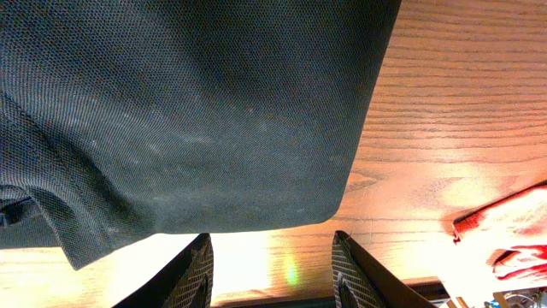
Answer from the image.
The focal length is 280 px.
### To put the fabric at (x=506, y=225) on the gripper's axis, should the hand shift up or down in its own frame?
down

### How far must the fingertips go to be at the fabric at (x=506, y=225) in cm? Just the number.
28.7

